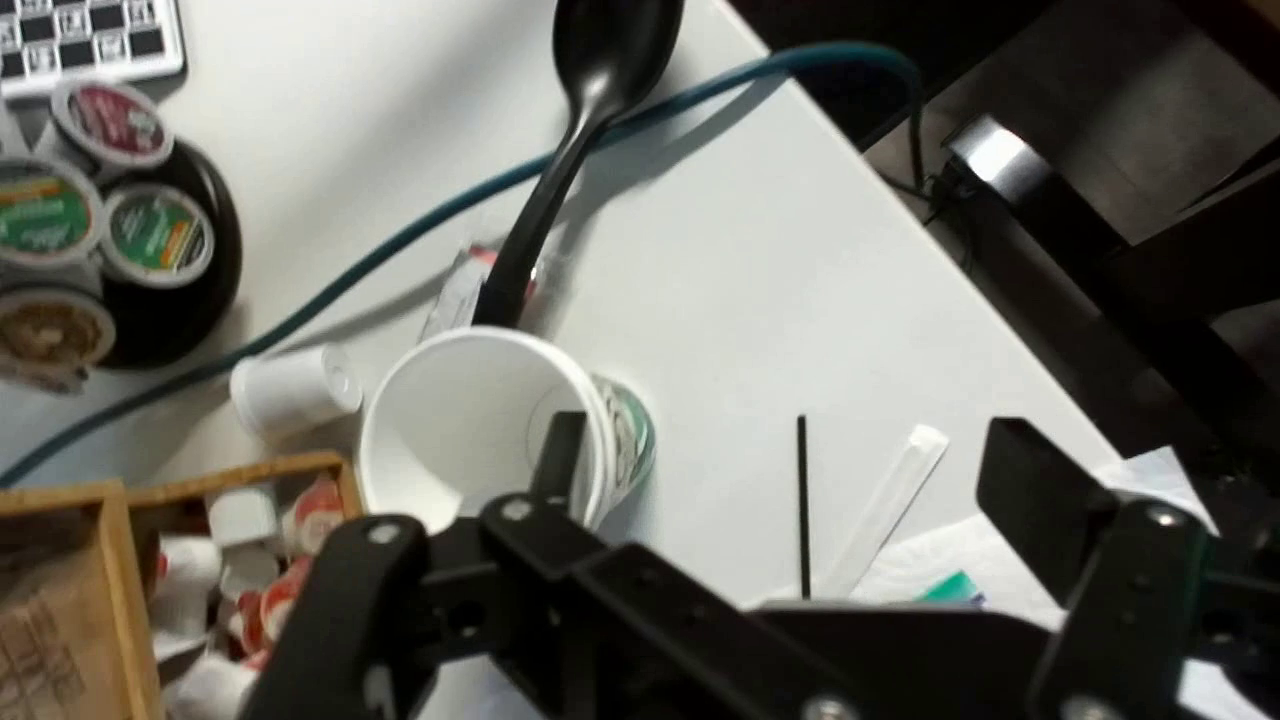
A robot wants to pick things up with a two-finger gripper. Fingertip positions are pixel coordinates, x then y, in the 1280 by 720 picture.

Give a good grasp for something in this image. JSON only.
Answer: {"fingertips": [[329, 325], [360, 442]]}

